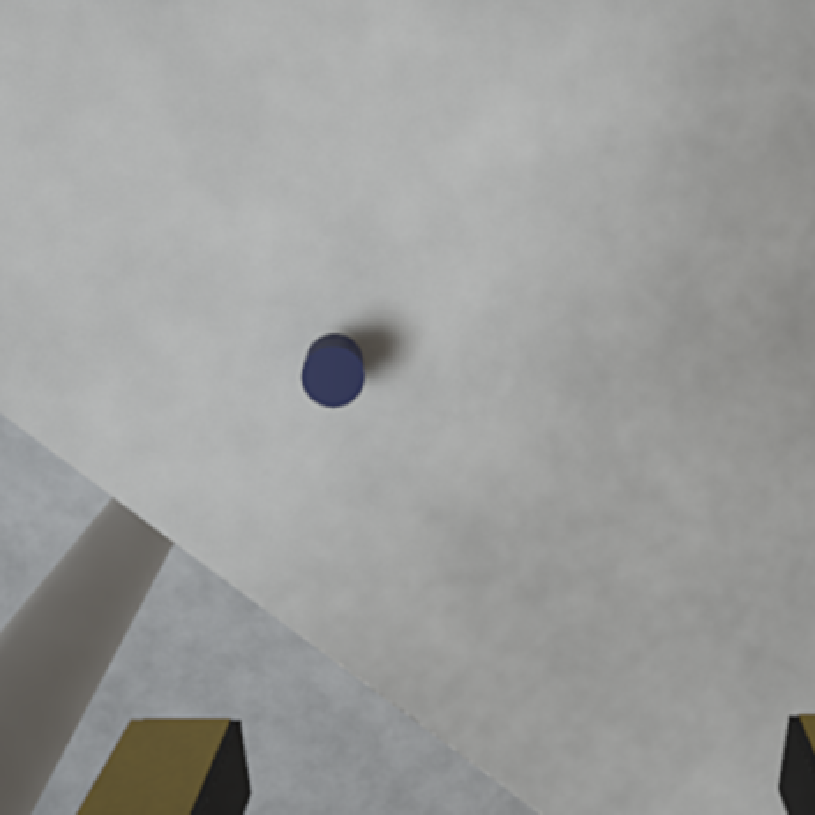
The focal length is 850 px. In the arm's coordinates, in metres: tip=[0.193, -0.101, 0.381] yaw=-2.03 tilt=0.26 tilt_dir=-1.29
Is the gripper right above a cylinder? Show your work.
Cylinder: at (334, 371)
Going straight down, the gripper lands at: (390, 357)
Offset right in the image ≈ -0.025 m
Offset up in the image ≈ 0.002 m
Image right, in the arm's axes = (cos(yaw), sin(yaw)) = (cos(-2.03), sin(-2.03)) = (-0.443, -0.896)
Image up, in the arm's axes = (-sin(yaw), cos(yaw)) = (0.896, -0.443)
Move = offset right × image right + offset up × image up = -0.025 × (-0.443, -0.896) + 0.002 × (0.896, -0.443) = (0.013, 0.022) m
New position = tip + move = (0.193, -0.101) + (0.013, 0.022) = (0.206, -0.079) m
Length of the move = √(0.013² + 0.022²) = 0.026 m
Lined up (within 0.02 m)? 0.026 ≥ 0.02, so no
